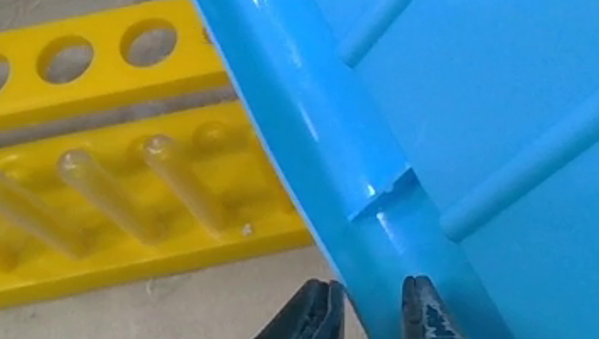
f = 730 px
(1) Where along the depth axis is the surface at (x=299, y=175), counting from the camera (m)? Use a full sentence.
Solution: The z-distance from the camera to the surface at (x=299, y=175) is 0.162 meters.
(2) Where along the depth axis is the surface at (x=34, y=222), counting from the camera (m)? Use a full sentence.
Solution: The z-distance from the camera to the surface at (x=34, y=222) is 0.302 meters.
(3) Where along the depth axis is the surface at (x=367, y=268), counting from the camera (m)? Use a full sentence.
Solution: The z-distance from the camera to the surface at (x=367, y=268) is 0.156 meters.
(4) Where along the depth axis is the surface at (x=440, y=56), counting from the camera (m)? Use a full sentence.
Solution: The z-distance from the camera to the surface at (x=440, y=56) is 0.146 meters.
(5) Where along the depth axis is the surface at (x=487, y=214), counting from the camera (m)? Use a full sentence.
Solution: The z-distance from the camera to the surface at (x=487, y=214) is 0.144 meters.
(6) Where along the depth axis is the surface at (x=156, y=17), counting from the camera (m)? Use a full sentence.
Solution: The z-distance from the camera to the surface at (x=156, y=17) is 0.287 meters.
